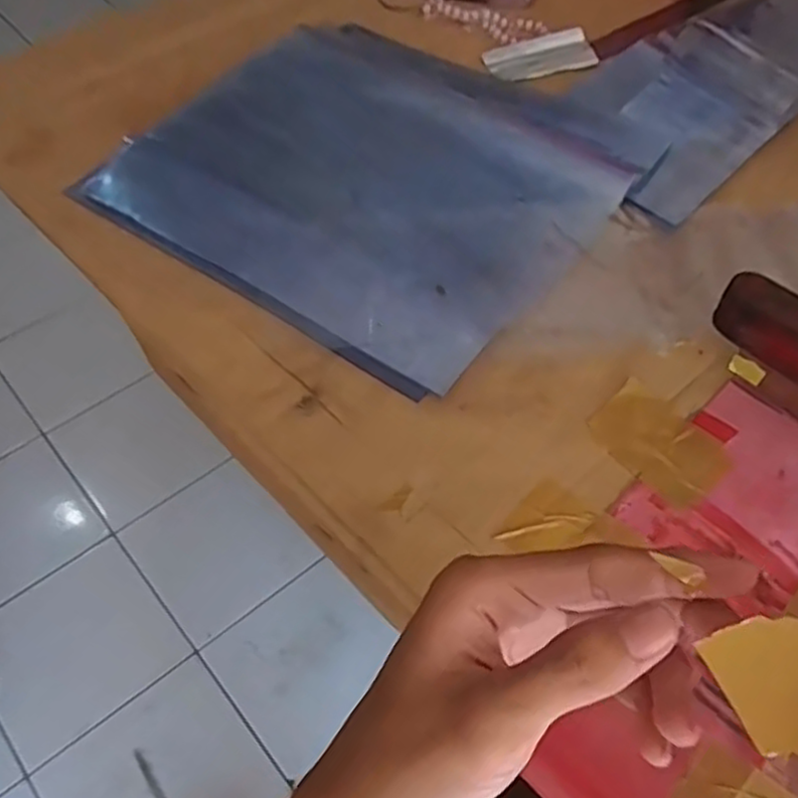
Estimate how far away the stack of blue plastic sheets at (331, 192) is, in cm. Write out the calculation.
Edges: (74, 195), (655, 149)
Physical size: about 40.8 cm
Size in the image = sqrt((655 - 74)^2 + (195 - 149)^2) = 583 px
Focal length: about 720 px
Depth = focal length * physical size / size in the image = 720 * 40.8 / 583 = 50.4 cm
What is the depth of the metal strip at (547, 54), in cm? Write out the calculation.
Edges: (485, 66), (590, 44)
Physical size: about 9.0 cm
Size in the image = sqrt((590 - 485)^2 + (66 - 44)^2) = 107 px
Depth = focal length * physical size / size in the image = 720 * 9.0 / 107 = 60.6 cm
